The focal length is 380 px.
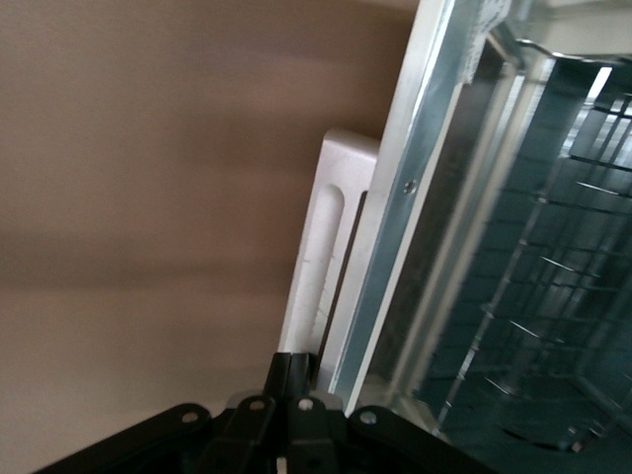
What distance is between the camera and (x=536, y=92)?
210 mm

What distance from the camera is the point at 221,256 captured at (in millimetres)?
257

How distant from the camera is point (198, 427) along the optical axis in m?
0.099

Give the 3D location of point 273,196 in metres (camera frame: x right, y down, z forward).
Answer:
(-0.031, -0.027, 0.248)

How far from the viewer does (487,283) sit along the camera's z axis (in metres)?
0.259

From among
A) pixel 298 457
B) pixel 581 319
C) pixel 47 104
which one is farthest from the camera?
pixel 581 319

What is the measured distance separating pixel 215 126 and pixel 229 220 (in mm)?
60

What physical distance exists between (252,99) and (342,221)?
0.322ft

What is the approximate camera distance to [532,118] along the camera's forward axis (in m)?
0.216

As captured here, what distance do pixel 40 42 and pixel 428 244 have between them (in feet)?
0.838

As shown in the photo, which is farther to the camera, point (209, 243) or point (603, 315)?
point (603, 315)

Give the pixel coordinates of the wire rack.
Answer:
(553, 258)

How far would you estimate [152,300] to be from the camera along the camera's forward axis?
25.6cm

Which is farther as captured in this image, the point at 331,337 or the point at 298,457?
the point at 331,337

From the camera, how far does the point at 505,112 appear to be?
226mm

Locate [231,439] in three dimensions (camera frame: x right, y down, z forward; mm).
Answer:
(-20, 46, 86)

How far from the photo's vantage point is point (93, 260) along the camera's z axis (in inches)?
9.22

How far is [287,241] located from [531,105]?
0.170 m
